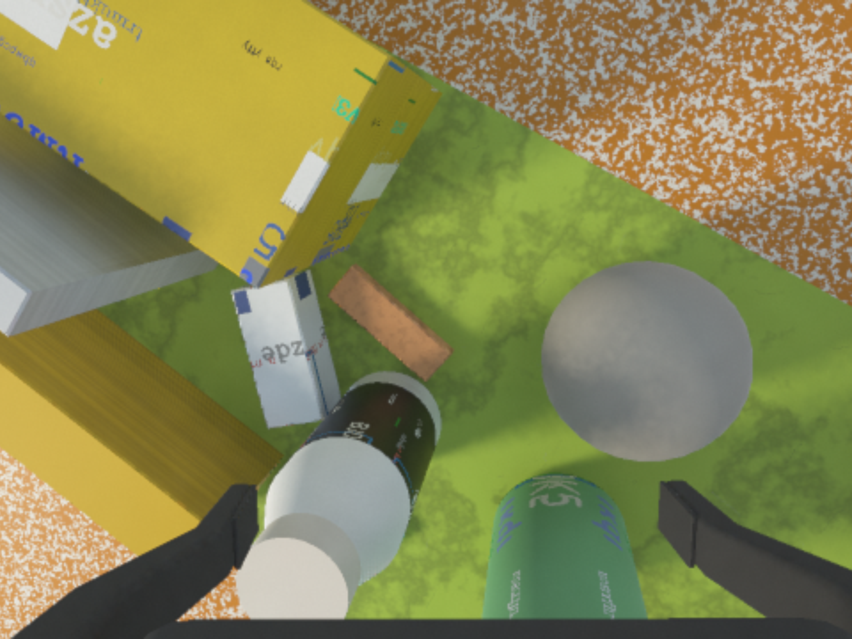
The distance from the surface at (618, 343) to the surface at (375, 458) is 8 centimetres.
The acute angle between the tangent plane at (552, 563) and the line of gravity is 0 deg.
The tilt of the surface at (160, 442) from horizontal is 90 deg.
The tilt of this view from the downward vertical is 15 deg.
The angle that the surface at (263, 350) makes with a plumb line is 90 deg.
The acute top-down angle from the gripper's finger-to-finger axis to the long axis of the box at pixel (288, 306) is 78 deg.
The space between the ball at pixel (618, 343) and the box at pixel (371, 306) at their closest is 4 centimetres.
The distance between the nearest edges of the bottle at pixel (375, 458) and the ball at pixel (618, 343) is 5 centimetres.
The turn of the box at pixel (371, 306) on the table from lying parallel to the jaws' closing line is 41 deg.
